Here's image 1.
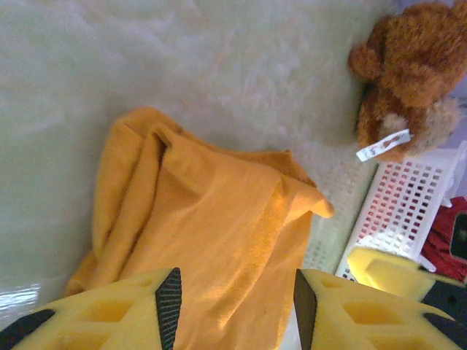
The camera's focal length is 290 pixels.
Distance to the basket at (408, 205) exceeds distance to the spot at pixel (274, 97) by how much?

Roughly 19.9 cm farther from the camera.

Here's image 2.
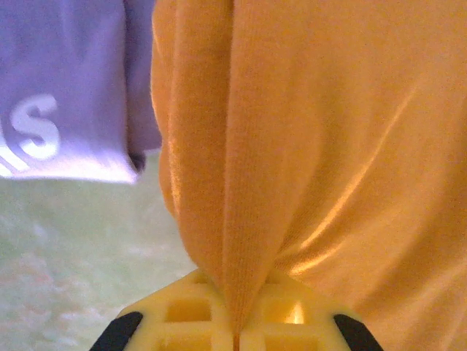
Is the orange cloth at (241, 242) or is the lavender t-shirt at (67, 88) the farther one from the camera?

The farther one is the lavender t-shirt.

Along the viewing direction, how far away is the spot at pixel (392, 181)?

14.9 cm.

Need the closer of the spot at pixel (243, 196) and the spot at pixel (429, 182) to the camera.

Looks like the spot at pixel (243, 196).

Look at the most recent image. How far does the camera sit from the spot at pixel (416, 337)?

Maybe 16.6 cm.

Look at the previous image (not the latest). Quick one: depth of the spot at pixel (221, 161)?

The depth is 15.3 cm.

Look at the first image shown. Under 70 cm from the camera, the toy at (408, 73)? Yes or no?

yes

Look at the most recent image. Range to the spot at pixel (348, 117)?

Maybe 13.2 cm.

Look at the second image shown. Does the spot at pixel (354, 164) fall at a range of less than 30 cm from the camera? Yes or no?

yes

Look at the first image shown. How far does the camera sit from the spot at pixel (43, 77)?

It's roughly 11.5 cm from the lens.

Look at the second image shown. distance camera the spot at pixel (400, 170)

Approximately 14.8 cm.

